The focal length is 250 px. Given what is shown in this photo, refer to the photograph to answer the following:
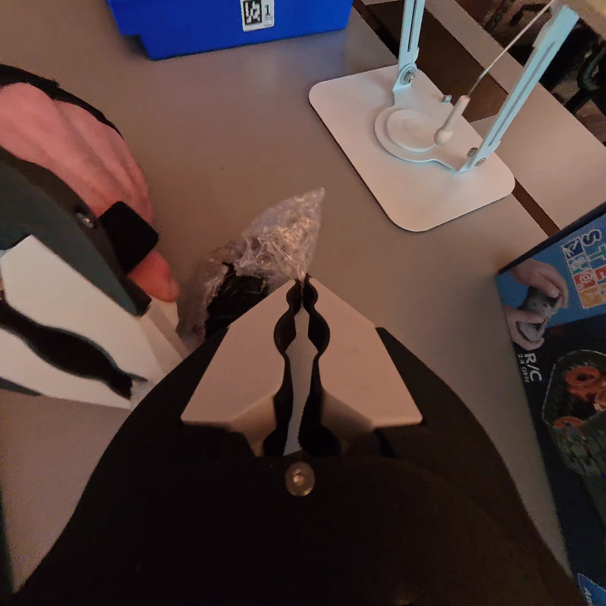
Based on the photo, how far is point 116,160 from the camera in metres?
0.127

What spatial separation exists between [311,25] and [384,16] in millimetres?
131

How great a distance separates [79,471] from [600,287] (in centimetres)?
35.2

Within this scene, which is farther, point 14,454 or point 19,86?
point 14,454

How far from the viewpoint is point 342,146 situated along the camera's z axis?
0.279 meters

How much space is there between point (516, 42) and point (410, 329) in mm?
2588

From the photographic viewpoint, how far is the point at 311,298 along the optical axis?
0.122 m

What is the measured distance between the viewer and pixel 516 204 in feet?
0.921

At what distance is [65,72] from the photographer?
10.93 inches

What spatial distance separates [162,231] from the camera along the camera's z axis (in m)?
0.228

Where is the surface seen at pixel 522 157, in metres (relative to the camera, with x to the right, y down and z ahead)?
(0.264, -0.176, 0.306)

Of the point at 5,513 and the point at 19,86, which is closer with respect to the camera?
the point at 19,86

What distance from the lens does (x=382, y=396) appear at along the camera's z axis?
0.070 meters

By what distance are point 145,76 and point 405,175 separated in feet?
1.026

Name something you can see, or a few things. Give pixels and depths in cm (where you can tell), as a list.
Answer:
- blue bin (196,29): 28.6 cm
- grey table (229,131): 27.4 cm
- blue kit box (557,294): 18.5 cm
- crumpled clear plastic bag (285,236)

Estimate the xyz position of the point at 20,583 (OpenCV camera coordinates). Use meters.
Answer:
(-0.162, 0.161, 0.146)

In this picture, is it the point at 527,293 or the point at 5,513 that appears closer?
the point at 5,513

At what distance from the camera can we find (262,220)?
0.478 feet
